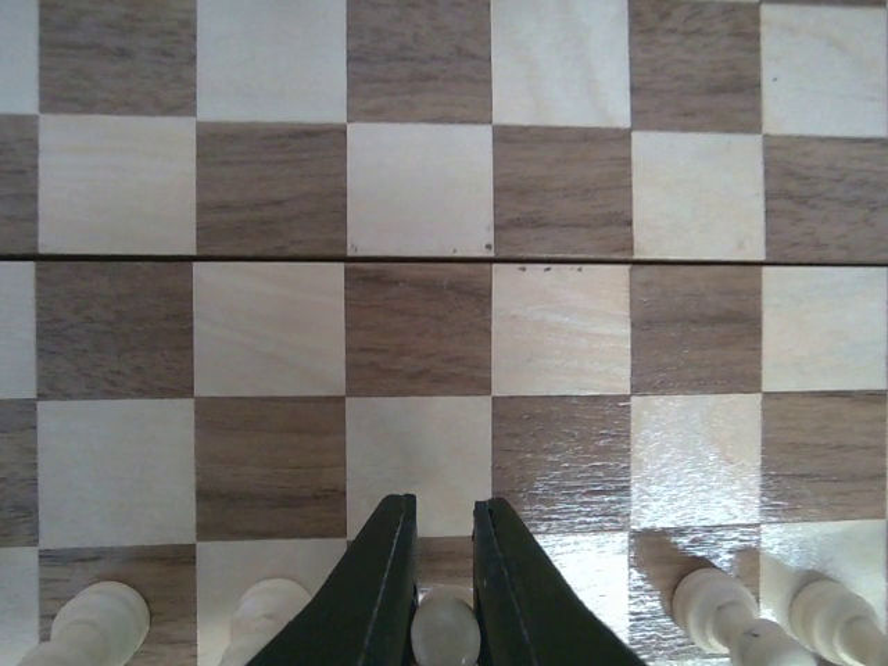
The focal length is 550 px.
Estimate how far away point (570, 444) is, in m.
0.117
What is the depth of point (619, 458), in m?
0.118
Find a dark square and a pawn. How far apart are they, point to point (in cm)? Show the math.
Dark square: at (115, 325), depth ≈ 10.9 cm
Pawn: at (716, 611), depth ≈ 11.0 cm
Difference in the image plane ≈ 13.5 cm
Depth difference = 11.0 - 10.9 = 0.1 cm
Total distance = √(difference in the image plane² + depth difference²) = √(13.5² + 0.1²) = 13.5 cm
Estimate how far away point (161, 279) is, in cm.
10.9
